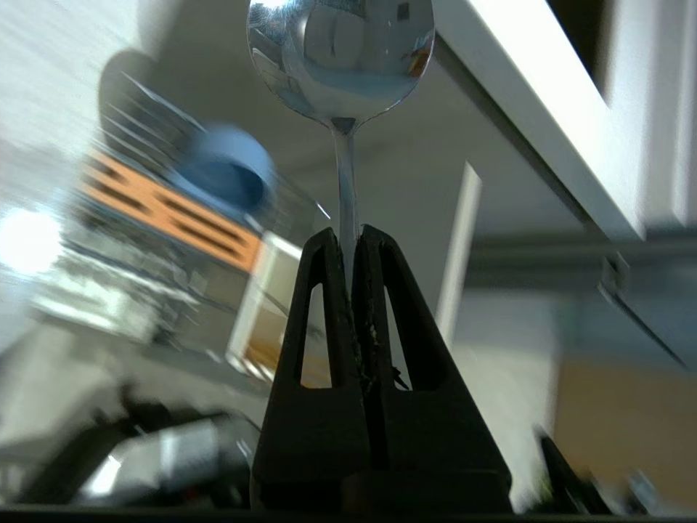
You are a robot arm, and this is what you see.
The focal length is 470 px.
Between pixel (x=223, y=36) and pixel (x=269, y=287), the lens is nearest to pixel (x=223, y=36).
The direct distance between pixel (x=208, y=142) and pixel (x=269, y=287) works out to 18.6 cm.
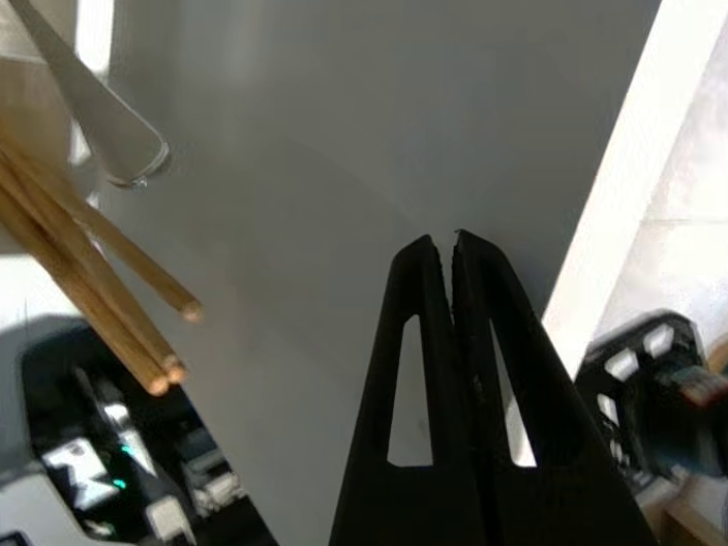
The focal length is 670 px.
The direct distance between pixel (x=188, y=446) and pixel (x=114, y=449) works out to 8.6 cm.
